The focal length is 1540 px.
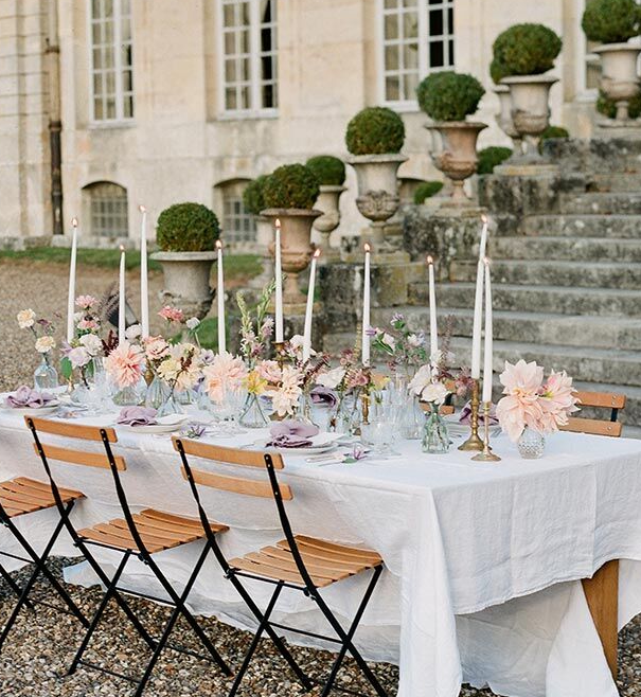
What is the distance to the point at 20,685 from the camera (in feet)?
14.9

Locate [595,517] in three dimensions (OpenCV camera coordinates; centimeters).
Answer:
(75, 46, 422)

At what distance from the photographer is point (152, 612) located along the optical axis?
5231 mm

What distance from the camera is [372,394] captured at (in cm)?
452

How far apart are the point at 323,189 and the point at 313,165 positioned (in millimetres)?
205

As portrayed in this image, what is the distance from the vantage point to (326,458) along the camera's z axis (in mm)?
4260

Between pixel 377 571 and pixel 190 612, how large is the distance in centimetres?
91

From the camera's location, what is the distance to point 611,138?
9823 mm

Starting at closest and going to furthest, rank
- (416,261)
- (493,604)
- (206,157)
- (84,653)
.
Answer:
(493,604)
(84,653)
(416,261)
(206,157)

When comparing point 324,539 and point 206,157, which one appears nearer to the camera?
point 324,539

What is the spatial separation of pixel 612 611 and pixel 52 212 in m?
15.6

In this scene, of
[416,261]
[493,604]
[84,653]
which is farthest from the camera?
[416,261]

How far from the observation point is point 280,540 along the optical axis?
4524 millimetres

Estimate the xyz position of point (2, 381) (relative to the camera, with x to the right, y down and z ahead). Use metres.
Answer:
(-2.14, 0.22, 10.32)

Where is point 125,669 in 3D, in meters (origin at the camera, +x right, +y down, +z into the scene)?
(-0.59, 0.97, 4.65)

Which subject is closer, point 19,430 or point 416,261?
point 19,430

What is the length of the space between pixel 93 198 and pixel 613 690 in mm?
15364

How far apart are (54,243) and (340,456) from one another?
15.3 metres

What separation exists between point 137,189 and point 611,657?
14.1 m

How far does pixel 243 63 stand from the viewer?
56.3 ft

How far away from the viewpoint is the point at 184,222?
9.08m

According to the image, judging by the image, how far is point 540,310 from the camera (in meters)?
8.49

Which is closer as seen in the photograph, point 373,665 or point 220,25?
point 373,665
